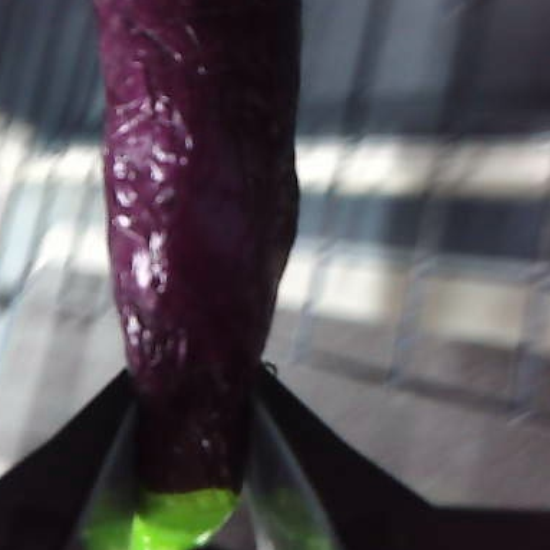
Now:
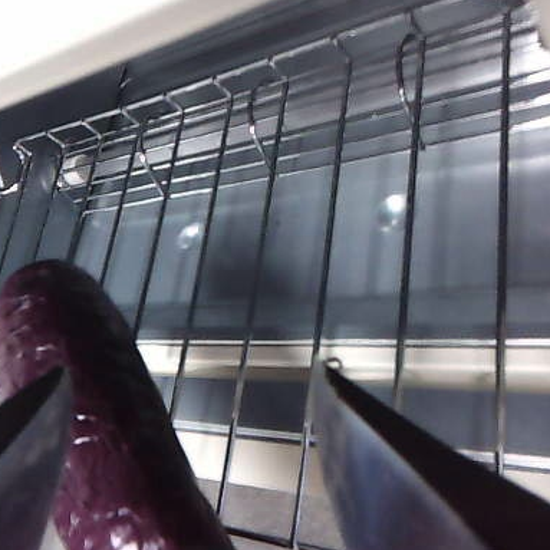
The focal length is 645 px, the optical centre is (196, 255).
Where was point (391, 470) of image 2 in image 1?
on the gripper
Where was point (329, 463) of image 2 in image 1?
on the gripper
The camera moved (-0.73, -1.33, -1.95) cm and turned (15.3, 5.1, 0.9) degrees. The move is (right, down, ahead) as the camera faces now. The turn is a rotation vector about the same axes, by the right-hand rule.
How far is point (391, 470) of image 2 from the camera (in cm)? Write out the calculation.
Match in image 1: it moves with the camera, so can't triangulate
Depth by eye ≈ 9.5 cm
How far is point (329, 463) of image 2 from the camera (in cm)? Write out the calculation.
Match in image 1: it moves with the camera, so can't triangulate
Depth by eye ≈ 11.9 cm
